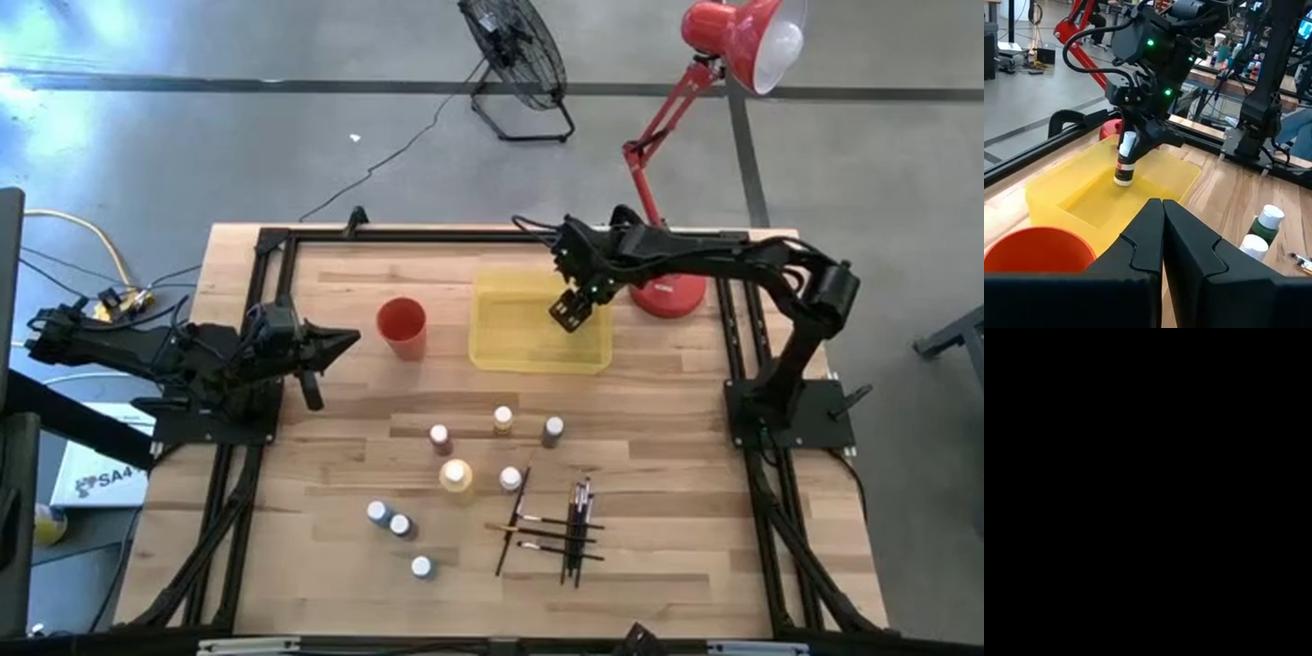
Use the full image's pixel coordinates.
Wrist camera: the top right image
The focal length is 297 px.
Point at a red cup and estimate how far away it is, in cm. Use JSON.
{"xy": [1036, 260], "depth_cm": 26.5}
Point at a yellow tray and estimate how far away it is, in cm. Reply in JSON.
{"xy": [1079, 193], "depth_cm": 50.4}
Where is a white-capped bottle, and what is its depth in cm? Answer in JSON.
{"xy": [1127, 164], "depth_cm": 52.0}
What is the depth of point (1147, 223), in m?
0.083
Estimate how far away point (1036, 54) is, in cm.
403.1
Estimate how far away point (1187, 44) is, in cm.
42.3
